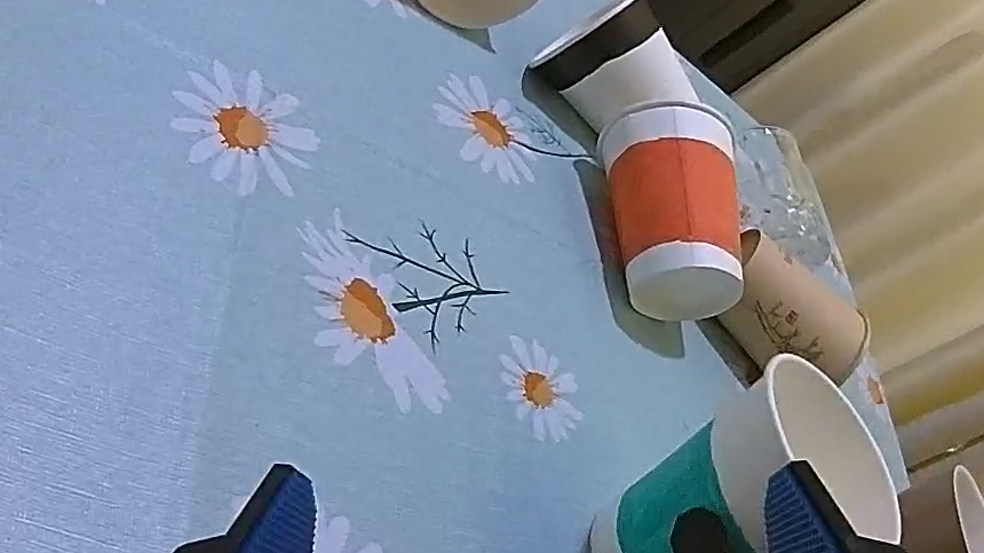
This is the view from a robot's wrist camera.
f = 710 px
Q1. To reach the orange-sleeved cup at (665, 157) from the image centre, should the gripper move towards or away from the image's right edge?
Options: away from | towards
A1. towards

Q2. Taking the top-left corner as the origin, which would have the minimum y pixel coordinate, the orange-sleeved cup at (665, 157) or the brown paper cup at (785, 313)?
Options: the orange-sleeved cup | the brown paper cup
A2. the orange-sleeved cup

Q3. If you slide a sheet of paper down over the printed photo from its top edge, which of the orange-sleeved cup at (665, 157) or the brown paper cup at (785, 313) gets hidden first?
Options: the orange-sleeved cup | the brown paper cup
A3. the orange-sleeved cup

